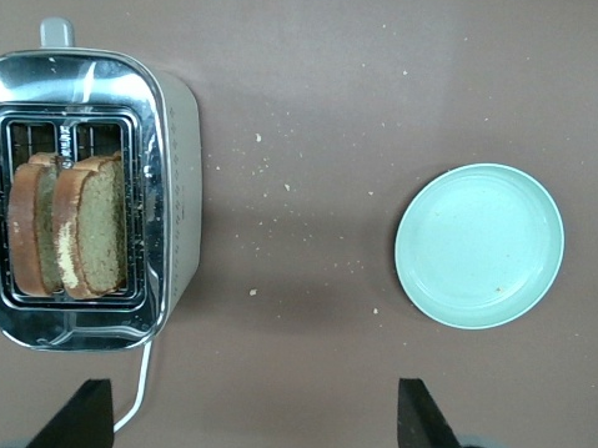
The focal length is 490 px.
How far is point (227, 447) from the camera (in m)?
0.62
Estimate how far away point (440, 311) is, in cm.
58.2
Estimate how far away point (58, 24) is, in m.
0.41
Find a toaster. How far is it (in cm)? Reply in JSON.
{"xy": [71, 101], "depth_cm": 36.9}
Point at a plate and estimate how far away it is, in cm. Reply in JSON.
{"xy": [478, 245], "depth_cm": 57.7}
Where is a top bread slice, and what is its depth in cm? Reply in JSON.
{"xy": [90, 189], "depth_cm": 34.7}
